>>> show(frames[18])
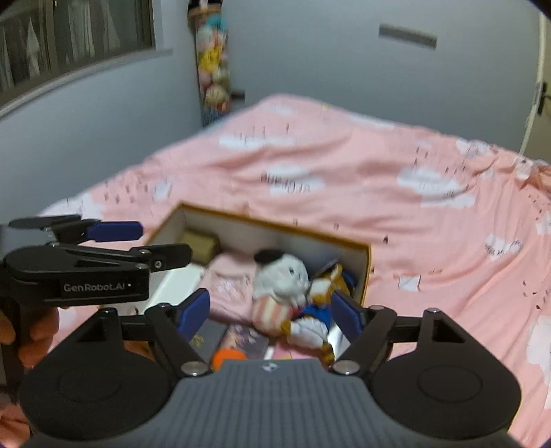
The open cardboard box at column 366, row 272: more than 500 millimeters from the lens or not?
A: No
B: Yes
A
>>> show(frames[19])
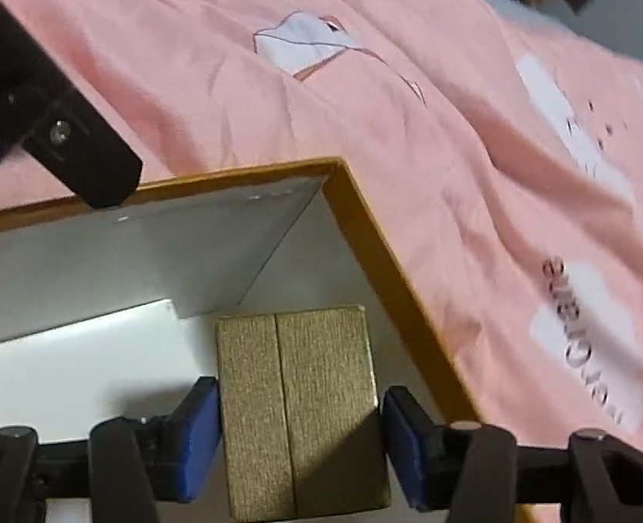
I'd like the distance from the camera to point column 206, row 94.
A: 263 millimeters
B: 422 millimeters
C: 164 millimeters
A
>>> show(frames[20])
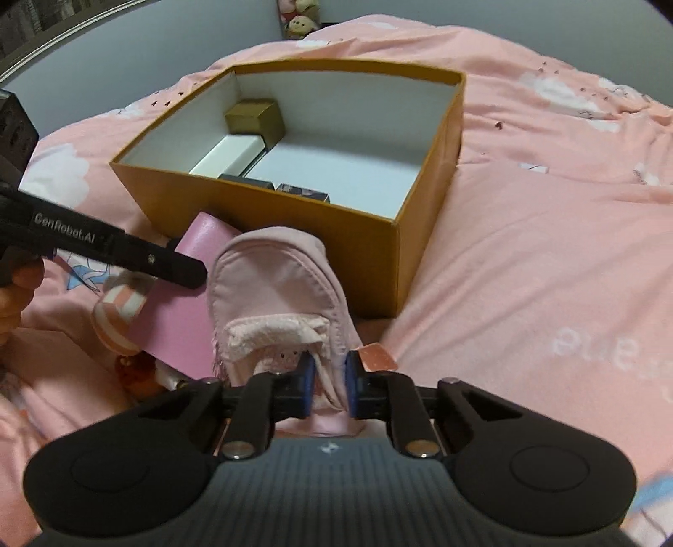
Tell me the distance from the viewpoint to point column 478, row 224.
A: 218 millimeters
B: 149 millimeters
A
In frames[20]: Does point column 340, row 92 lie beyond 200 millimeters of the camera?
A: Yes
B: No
A
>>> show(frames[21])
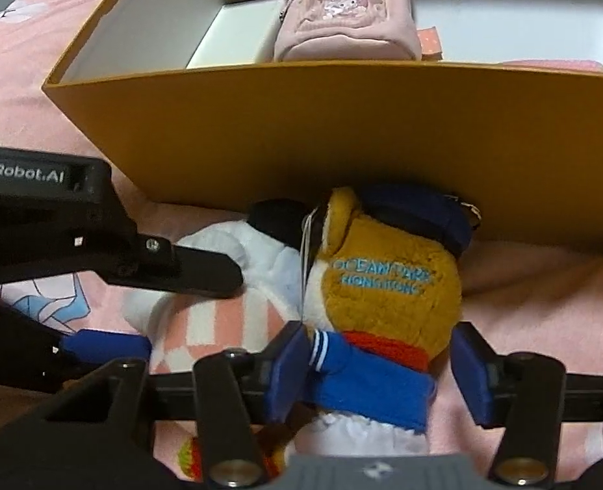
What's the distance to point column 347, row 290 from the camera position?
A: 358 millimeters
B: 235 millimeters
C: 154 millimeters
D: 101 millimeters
C
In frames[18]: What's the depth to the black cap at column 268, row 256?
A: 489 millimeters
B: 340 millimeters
B
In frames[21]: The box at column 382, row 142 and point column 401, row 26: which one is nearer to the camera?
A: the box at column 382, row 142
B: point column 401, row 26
A
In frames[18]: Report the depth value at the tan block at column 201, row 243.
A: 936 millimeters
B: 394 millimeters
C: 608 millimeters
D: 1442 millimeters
B
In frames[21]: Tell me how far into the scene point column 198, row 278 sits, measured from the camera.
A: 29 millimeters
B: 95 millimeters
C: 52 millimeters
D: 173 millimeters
D
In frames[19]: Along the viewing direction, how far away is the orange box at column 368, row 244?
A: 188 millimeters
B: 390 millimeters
A
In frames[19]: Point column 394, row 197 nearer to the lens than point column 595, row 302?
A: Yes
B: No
A
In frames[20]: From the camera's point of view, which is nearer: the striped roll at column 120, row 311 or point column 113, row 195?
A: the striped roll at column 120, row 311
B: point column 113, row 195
A
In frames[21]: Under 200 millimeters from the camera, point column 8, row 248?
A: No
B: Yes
B
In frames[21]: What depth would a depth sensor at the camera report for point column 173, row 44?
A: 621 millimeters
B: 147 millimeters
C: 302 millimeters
C
